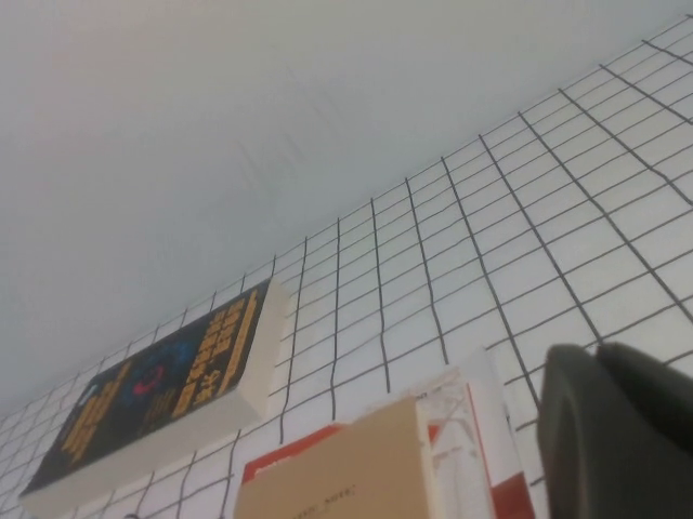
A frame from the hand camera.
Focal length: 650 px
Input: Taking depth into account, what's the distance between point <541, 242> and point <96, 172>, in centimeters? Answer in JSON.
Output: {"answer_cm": 49.9}
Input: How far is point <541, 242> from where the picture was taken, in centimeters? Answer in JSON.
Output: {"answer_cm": 48.7}
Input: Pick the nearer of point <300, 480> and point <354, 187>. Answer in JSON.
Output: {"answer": "point <300, 480>"}
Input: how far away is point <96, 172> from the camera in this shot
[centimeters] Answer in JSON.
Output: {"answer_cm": 73.9}
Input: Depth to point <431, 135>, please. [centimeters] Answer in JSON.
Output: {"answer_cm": 72.7}
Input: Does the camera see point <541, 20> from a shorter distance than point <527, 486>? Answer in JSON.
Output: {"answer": false}
